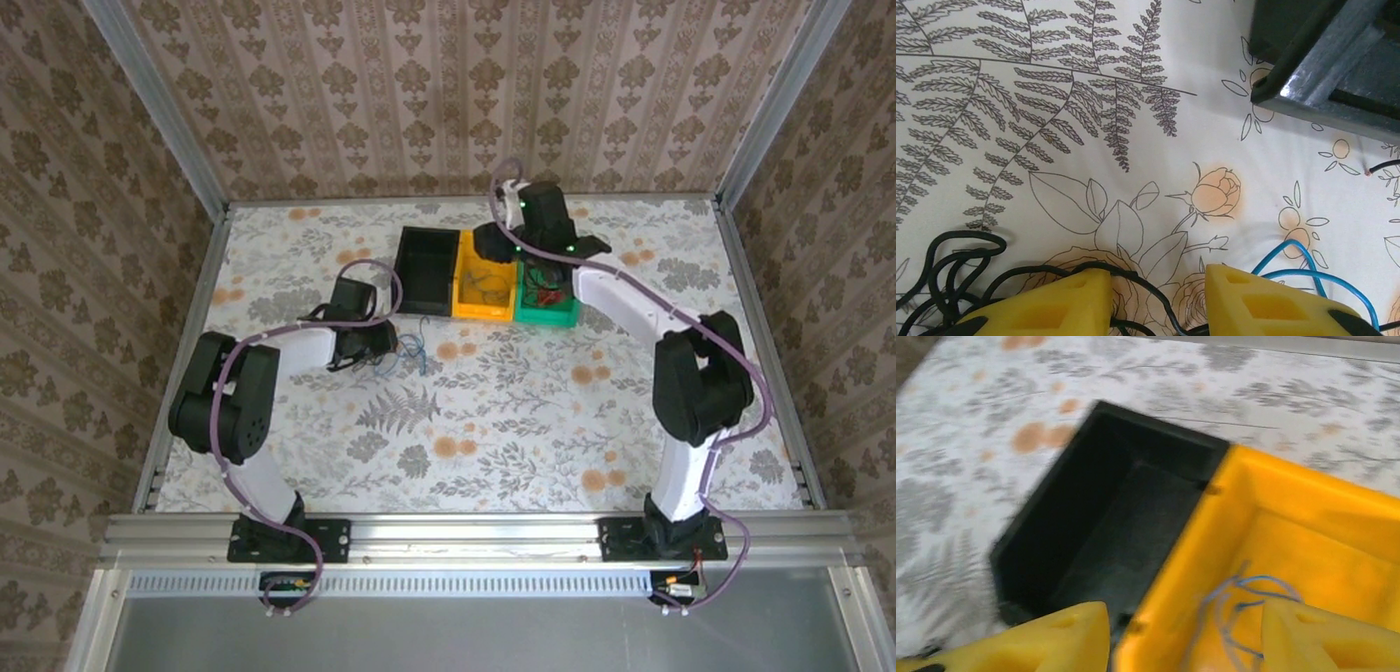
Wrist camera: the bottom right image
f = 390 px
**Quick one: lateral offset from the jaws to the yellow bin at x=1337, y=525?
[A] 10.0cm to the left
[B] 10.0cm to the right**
B

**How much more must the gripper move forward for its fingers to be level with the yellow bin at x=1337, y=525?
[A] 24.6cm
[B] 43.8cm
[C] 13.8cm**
C

